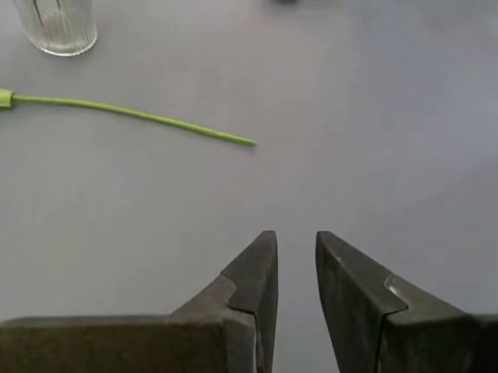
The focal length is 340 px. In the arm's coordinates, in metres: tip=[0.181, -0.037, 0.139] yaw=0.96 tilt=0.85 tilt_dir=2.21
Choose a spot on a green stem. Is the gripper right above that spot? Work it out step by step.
Green stem: pixel (196, 128)
Spot straight below the gripper: (209, 302)
Offset right in the picture ≈ -0.022 m
Offset up in the picture ≈ 0.136 m
Picture right, in the arm's axes = (cos(yaw), sin(yaw)) = (cos(0.96), sin(0.96)) = (0.574, 0.819)
Picture up, in the arm's axes = (-sin(yaw), cos(yaw)) = (-0.819, 0.574)
Move = offset right * picture right + offset up * picture up = -0.022 * (0.574, 0.819) + 0.136 * (-0.819, 0.574) = (-0.124, 0.060) m
Target = tip + move = (0.181, -0.037) + (-0.124, 0.060) = (0.057, 0.023) m
Length of the move = sqrt((-0.124)^2 + 0.060^2) = 0.138 m
Lined up (within 0.02 m)? 0.138 >= 0.02, so no
